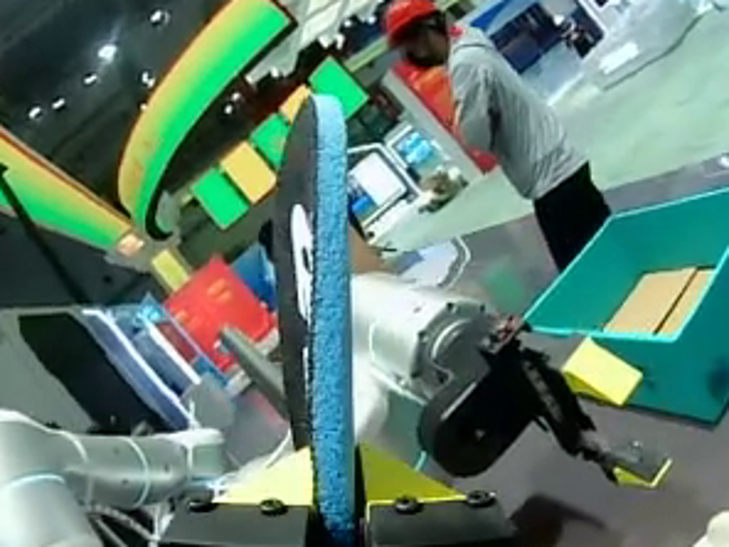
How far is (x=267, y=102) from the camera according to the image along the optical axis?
25.994ft

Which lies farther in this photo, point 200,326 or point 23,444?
point 200,326

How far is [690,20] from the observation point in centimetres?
503.7

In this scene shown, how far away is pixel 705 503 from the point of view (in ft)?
1.388

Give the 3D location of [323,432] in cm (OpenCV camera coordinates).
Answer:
(-0.7, 3.0, 9.5)

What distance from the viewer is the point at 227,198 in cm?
762.9

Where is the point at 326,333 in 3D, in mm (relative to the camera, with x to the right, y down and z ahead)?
(-7, 11, 97)

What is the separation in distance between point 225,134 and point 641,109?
6.077 metres

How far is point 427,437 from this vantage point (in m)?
0.345

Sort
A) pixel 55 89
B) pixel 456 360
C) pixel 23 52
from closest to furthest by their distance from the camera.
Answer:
pixel 456 360
pixel 23 52
pixel 55 89

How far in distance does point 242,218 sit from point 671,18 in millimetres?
6692

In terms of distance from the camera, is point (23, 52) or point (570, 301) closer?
point (570, 301)

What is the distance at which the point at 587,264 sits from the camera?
34.24 inches

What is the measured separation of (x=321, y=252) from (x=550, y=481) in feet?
2.255

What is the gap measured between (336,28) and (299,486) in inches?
355.52

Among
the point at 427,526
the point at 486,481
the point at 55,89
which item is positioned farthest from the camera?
the point at 55,89

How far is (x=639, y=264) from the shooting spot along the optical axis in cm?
89.7

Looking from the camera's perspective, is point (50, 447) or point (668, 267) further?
point (668, 267)

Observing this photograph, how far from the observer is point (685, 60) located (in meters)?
4.473

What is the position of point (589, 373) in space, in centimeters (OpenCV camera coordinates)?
(11.9, 5.3, 25.4)

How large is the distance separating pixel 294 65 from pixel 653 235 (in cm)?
809.1

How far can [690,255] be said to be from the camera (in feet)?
2.479

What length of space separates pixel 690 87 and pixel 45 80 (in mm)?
7515
